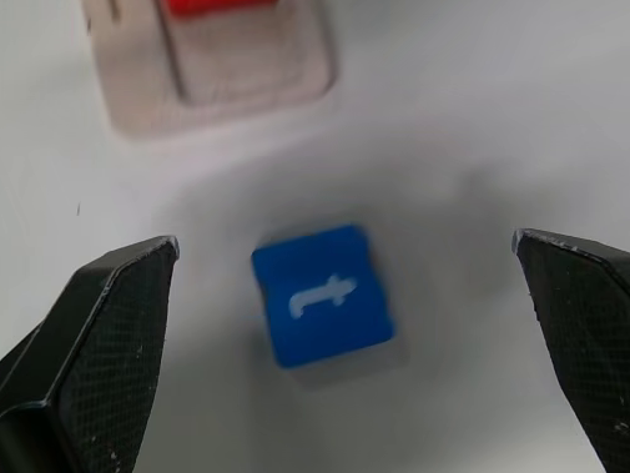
| the surface at [227, 110] to the surface at [529, 240] straight line | 9.6 centimeters. |
| depth reading for the surface at [347, 155] | 15.5 centimeters. |
| closest to lens, the surface at [565, 305] or the surface at [227, 110] | The surface at [565, 305]. |
| distant one of the surface at [40, 380], the surface at [529, 240] | The surface at [529, 240]. |
| the surface at [104, 276] depth value | 7.3 centimeters. |
| range to the surface at [120, 328] | 7.3 centimeters. |
